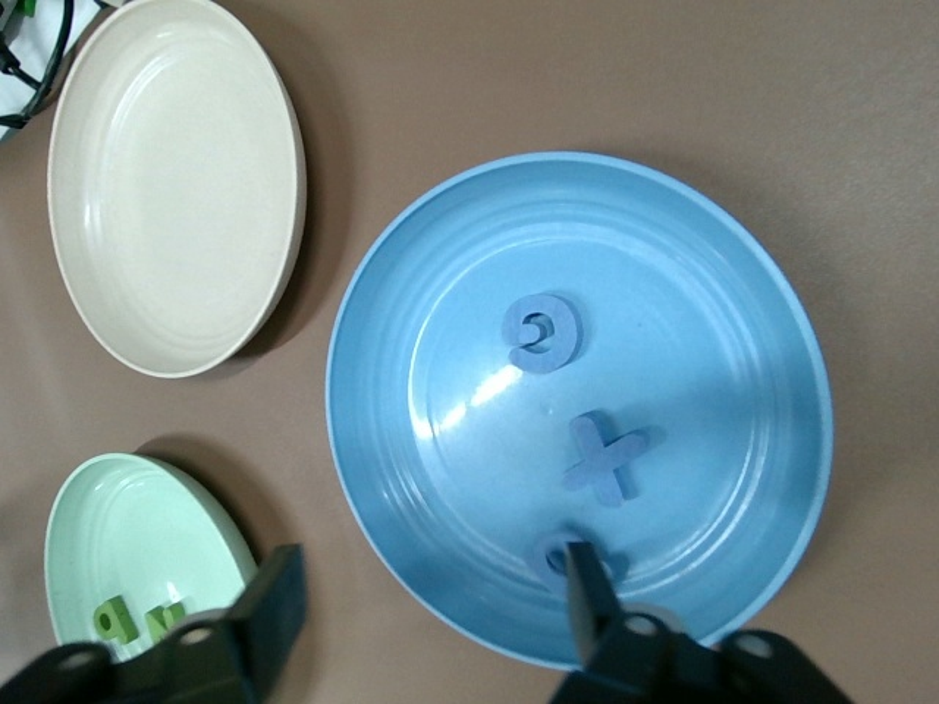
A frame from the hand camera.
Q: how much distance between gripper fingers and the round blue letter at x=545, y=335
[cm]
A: Close to 10.0 centimetres.
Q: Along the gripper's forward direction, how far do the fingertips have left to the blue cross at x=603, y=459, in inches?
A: 2.1 inches forward.
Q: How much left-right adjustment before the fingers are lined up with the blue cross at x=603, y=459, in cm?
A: Should be 6.1 centimetres to the right.
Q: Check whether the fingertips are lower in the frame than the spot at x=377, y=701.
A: No.
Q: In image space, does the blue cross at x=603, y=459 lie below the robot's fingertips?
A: No.
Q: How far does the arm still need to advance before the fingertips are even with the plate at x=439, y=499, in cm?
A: Looks like 9.3 centimetres.
